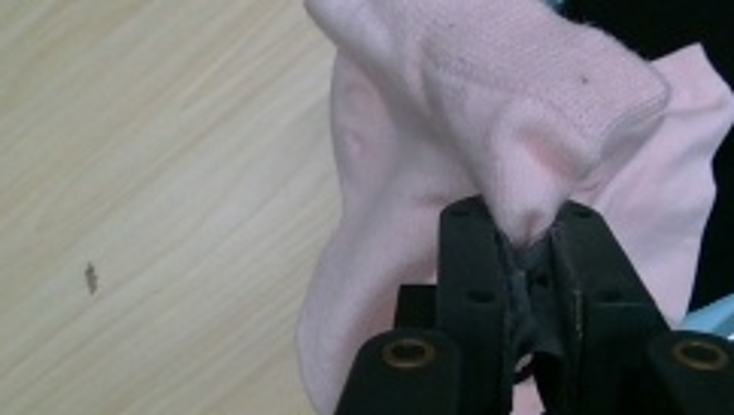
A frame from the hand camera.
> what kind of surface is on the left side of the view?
It's a pale surface with a light wood-grain look.
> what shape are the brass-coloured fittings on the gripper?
round, ring-shaped
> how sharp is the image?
slightly soft and low-res
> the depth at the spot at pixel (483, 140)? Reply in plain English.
The image puts the spot at pixel (483, 140) at a depth of 10.7cm.
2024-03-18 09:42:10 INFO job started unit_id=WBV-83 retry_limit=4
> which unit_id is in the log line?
The unit_id is WBV-83.
